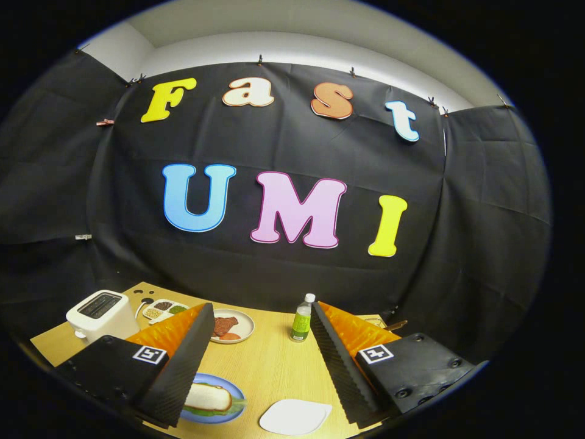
Query: Who is nearer to the camera, the spot at 224,266 or the spot at 262,361?
[1] the spot at 224,266
[2] the spot at 262,361
Result: 2
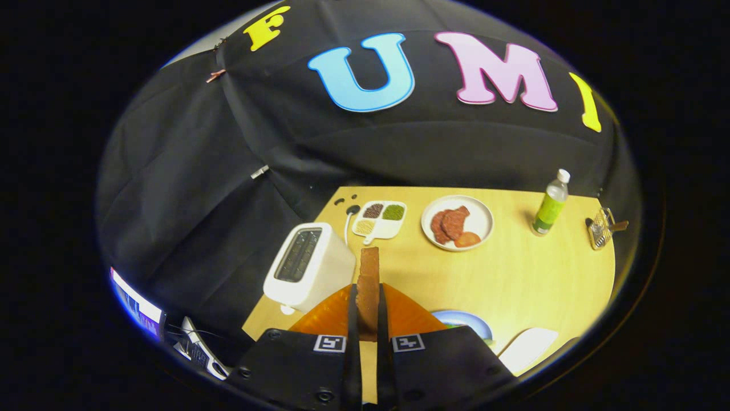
Query: Who is nearer to the camera, the spot at 300,226 or the spot at 282,200?
[1] the spot at 282,200
[2] the spot at 300,226
Result: 2
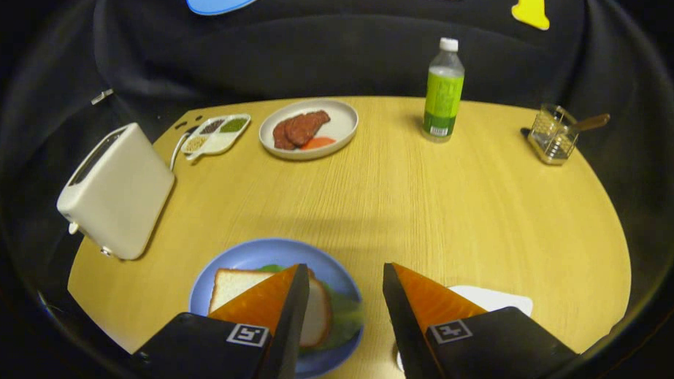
Query: Who is nearer to the camera, the spot at 299,269 or the spot at 474,22?
[1] the spot at 474,22
[2] the spot at 299,269
Result: 2
